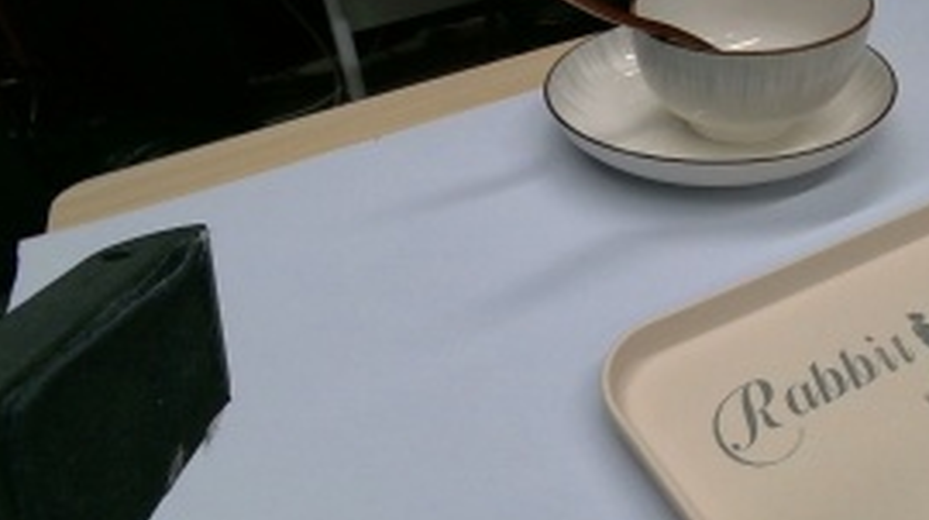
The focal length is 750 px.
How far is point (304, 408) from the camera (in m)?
0.284
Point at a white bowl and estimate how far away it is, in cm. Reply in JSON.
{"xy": [782, 15], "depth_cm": 40.3}
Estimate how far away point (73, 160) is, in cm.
165.5
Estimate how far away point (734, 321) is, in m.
0.292
